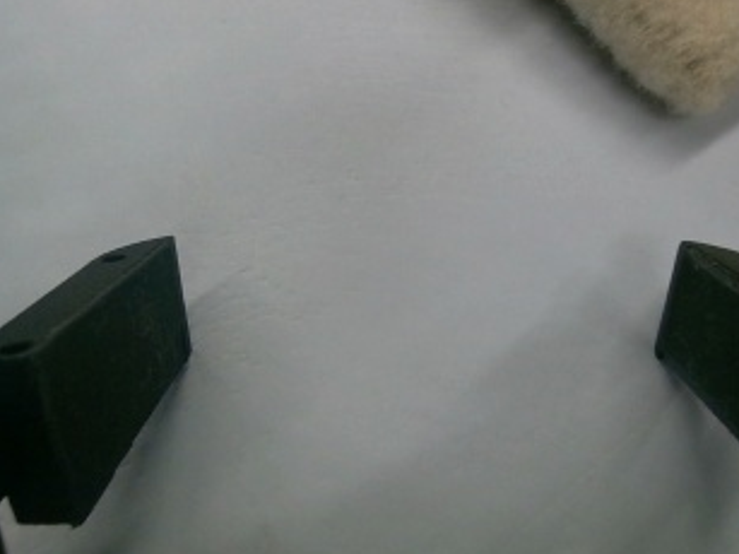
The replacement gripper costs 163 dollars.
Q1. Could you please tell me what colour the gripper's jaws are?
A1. Very dark, nearly black

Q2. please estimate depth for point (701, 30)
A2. roughly 4.3 inches

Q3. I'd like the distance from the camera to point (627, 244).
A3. roughly 4.3 inches

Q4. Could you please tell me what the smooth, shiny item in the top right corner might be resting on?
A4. The item in the top right corner is actually fuzzy rather than smooth and shiny, and it appears to be resting on a pale, plain surface.

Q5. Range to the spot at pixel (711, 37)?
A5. roughly 4.3 inches

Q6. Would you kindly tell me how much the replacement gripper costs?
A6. 163 dollars

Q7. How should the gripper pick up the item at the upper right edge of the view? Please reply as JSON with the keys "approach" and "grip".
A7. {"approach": "move toward the upper right until the whole item is in view and between the jaws", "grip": "close gently, as it looks soft"}

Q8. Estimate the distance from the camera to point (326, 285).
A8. roughly 4.2 inches

